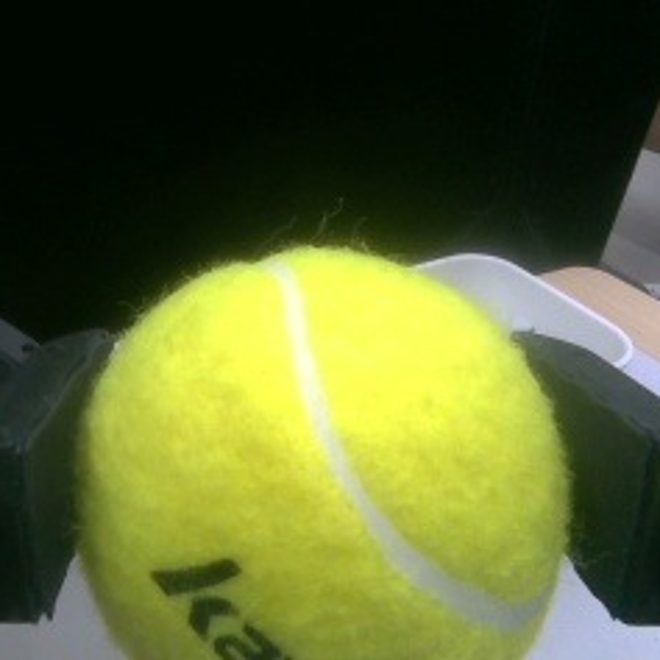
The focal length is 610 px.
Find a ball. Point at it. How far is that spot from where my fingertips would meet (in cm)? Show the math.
Where the fingertips would meet: at (300, 360), depth ≈ 11.2 cm
Ball: at (324, 474), depth ≈ 6.2 cm
Forward = object depth - fingertip depth = 6.2 - 11.2 = -5.0 cm
Right of the fingertips ≈ -0.2 cm
Down from the fingertips ≈ 0.9 cm
Straight-line distance = √(forward² + right² + down²) = √((-5.0)² + (-0.2)² + 0.9²) = 5.1 cm
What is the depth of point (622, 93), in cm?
112.4
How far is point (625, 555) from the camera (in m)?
0.072
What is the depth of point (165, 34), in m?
0.838
